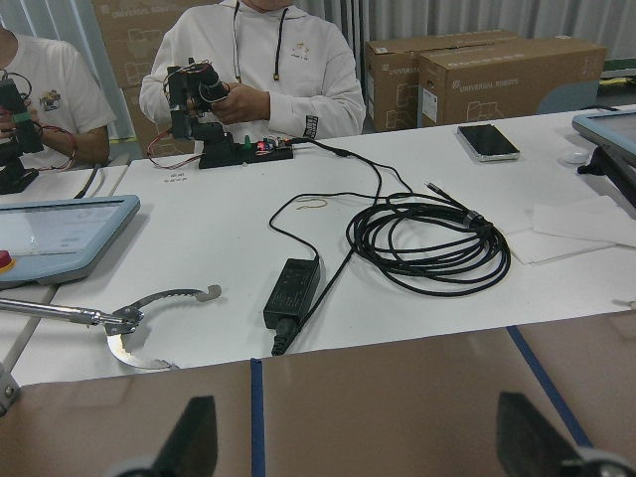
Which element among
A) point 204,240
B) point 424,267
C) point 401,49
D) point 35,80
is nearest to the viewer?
point 424,267

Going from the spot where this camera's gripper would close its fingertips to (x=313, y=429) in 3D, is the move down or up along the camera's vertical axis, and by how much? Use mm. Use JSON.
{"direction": "down", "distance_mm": 92}

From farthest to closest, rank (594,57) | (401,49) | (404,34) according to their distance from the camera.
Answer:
(404,34)
(401,49)
(594,57)

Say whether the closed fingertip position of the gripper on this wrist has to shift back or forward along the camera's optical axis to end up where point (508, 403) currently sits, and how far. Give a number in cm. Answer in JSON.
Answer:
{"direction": "back", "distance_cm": 2.3}

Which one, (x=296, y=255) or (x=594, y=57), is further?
(x=594, y=57)

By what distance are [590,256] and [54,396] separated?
64.7 cm

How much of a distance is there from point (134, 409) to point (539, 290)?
47.7cm

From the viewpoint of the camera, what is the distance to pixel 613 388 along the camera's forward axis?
0.369 m

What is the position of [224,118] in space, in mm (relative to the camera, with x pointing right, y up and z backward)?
(-228, 284, -1097)

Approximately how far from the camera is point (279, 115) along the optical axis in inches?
45.32

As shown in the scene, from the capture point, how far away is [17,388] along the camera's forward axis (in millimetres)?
405

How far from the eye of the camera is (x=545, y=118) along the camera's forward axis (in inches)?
40.58

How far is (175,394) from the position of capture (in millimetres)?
398

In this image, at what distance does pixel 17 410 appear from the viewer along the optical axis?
0.393 meters

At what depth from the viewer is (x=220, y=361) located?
1.722 ft

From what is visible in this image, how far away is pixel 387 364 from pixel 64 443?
0.271 metres

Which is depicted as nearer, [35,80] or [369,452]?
[369,452]

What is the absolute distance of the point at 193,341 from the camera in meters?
0.553

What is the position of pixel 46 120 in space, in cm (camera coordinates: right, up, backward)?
(-71.7, 30.9, -120.6)

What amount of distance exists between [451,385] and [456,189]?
48.2cm

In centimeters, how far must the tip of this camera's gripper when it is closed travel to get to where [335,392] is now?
23.8

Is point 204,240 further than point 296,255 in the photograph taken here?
Yes

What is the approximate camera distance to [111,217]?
74.4 centimetres

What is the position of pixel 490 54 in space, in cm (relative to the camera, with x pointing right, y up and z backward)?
(92.4, 100.1, -250.5)

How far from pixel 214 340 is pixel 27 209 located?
491mm

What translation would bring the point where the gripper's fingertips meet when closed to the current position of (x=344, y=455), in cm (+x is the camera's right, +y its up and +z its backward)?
(0.6, -10.3, -18.1)

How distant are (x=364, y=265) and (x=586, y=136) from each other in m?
0.581
